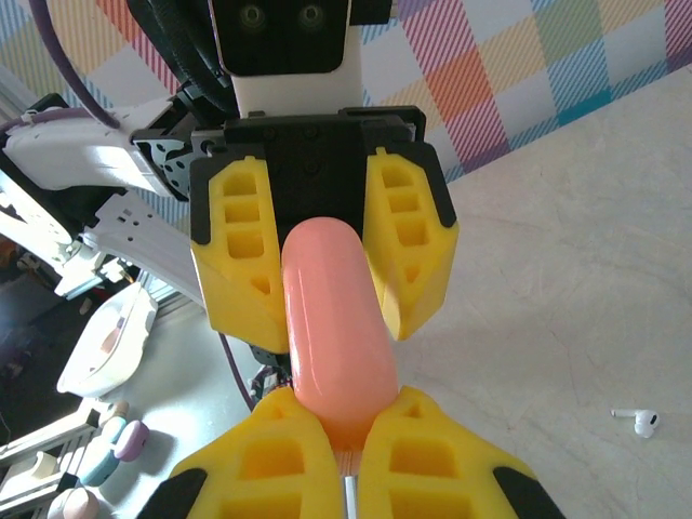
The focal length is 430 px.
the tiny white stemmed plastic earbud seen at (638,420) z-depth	0.349 meters
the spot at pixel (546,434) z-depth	0.387 meters
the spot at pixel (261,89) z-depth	0.154 meters
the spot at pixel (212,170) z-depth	0.139 meters
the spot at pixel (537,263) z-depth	0.518 meters
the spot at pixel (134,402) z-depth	0.756 meters
